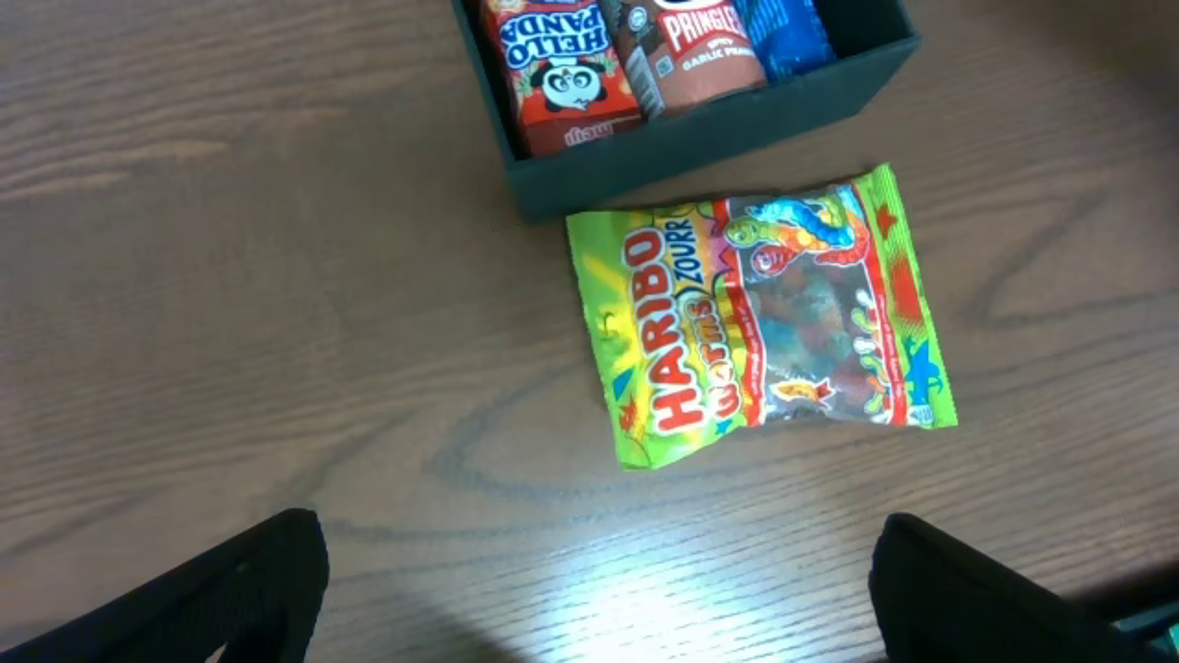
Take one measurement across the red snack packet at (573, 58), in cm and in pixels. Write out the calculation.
Real span ≈ 5.5 cm
Edges: (509, 80), (612, 46)
Span in the image = √((612 - 509)² + (80 - 46)²) = 108 px
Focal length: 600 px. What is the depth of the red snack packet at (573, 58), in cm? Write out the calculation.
Distance = focal length · real span / span in the image = 600 · 5.5 / 108 = 30.6 cm
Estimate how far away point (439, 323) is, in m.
0.336
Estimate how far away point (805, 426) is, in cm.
32.6
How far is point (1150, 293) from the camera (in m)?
0.333
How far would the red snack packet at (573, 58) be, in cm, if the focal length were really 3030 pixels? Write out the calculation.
Distance = focal length · real span / span in the image = 3030 · 5.5 / 108 = 154.3 cm
